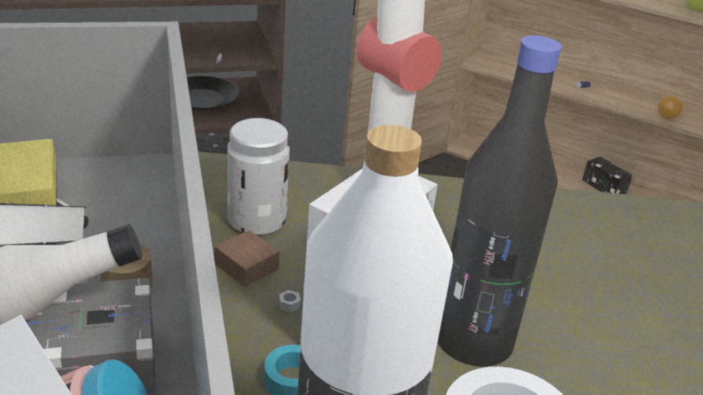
Which is at less depth: the spot at pixel (289,383) or the nut seen at (287,298)?
A) the spot at pixel (289,383)
B) the nut seen at (287,298)
A) the spot at pixel (289,383)
Work out how far the nut seen at (287,298) is from the bottle seen at (502,218).
A) 10 in
B) 5 in
A) 10 in
the block seen at (246,258) or the bottle seen at (502,218) nearer to camera
A) the block
B) the bottle
B) the bottle
Figure out whether the spot at pixel (304,394) or the spot at pixel (194,88) is nearer the camera.
A) the spot at pixel (194,88)
B) the spot at pixel (304,394)
B) the spot at pixel (304,394)
distance camera the spot at pixel (49,382)
A) 18 in
B) 12 in
A) 18 in
